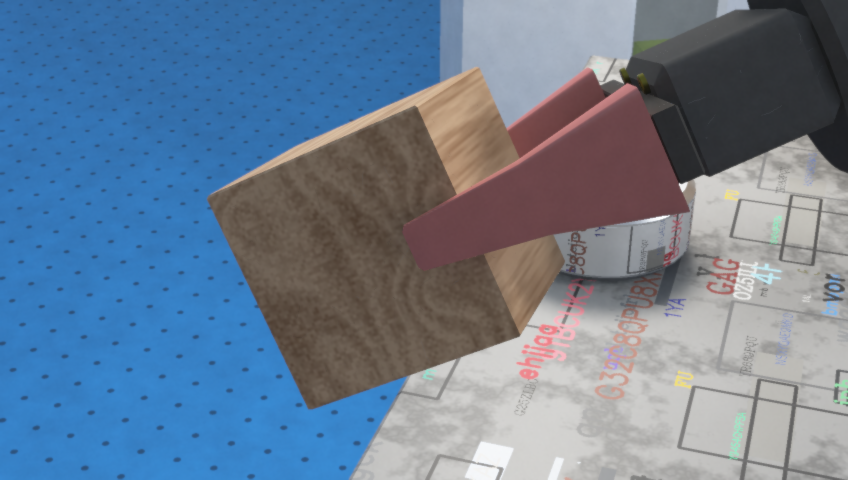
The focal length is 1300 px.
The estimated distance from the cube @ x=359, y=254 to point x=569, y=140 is 0.06 metres.
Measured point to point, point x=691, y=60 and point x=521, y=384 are 0.25 metres apart.
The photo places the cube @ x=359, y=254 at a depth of 0.30 metres.
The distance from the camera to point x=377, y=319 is 0.30 metres.
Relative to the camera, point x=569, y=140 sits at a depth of 0.27 metres.
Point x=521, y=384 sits 0.52 metres from the camera.
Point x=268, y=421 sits 1.96 metres from the camera.
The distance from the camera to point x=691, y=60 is 0.29 metres.
